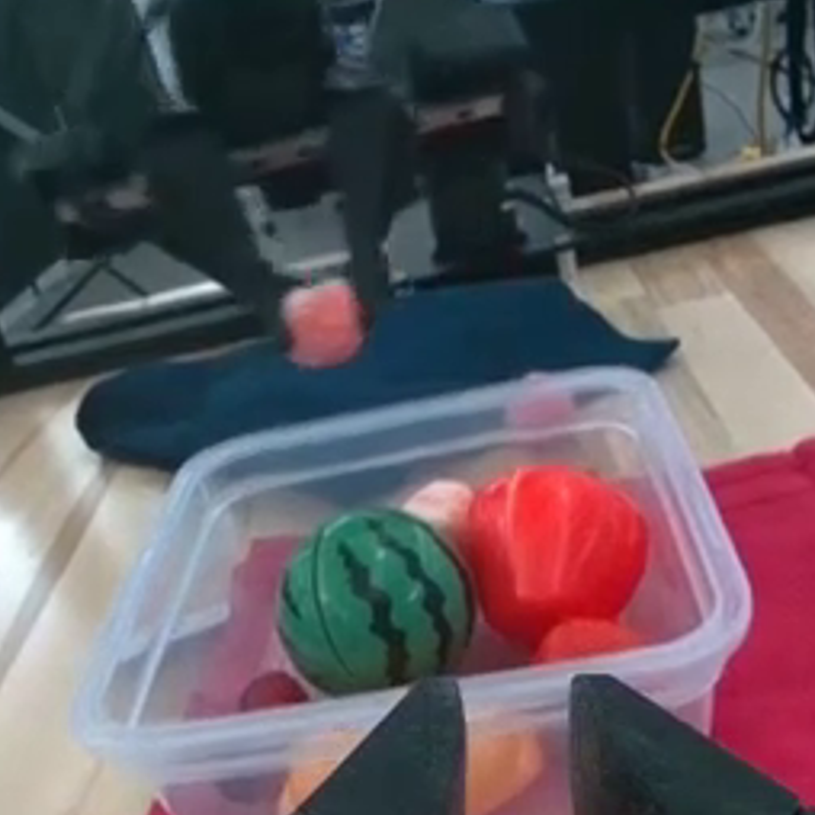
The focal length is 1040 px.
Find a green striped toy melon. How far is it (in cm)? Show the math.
Pixel: (373, 591)
Edges: (280, 601), (473, 601)
Size in pixels = 473 - 280 = 193 px
True size ≈ 5.8 cm
Distance = focal length · true size / size in pixels = 1040 · 5.8 / 193 = 31.3 cm
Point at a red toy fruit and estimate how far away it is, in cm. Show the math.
Pixel: (553, 531)
Edges: (474, 577), (640, 517)
Size in pixels = √((640 - 474)² + (577 - 517)²) = 177 px
True size ≈ 5.5 cm
Distance = focal length · true size / size in pixels = 1040 · 5.5 / 177 = 32.3 cm
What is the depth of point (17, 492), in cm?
57.7
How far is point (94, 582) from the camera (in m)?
0.47
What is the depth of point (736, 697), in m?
0.30
